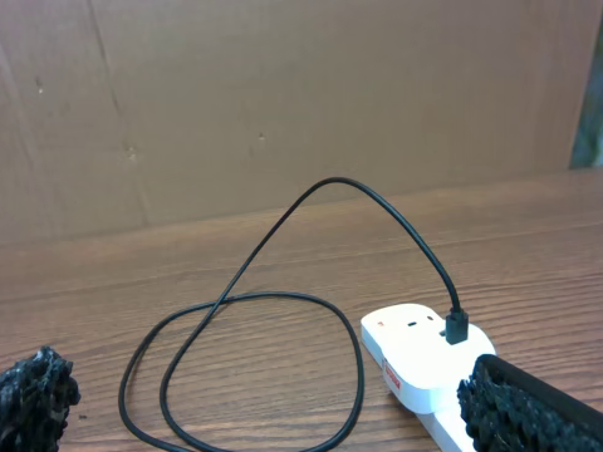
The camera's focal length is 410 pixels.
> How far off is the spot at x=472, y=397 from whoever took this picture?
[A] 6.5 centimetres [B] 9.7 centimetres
B
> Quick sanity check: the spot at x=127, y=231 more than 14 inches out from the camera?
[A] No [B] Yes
B
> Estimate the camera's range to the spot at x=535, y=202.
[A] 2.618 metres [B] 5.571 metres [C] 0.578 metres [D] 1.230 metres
C
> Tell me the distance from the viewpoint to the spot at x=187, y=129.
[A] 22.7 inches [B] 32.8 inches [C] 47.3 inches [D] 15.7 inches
A
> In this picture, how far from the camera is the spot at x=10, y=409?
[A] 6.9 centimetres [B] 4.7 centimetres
A
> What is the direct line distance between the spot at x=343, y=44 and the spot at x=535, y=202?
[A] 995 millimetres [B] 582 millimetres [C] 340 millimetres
C
